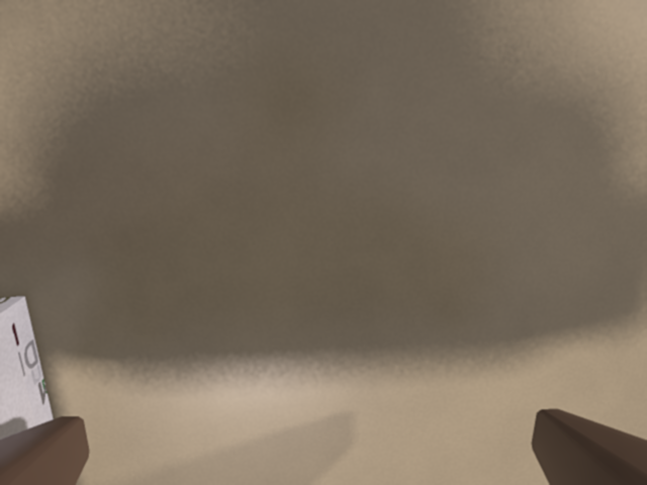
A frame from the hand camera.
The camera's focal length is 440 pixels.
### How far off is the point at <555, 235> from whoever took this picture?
9.8 cm

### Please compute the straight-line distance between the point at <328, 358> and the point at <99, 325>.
5.1 cm

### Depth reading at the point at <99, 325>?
9.7 cm

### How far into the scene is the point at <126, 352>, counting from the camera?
10.0 cm

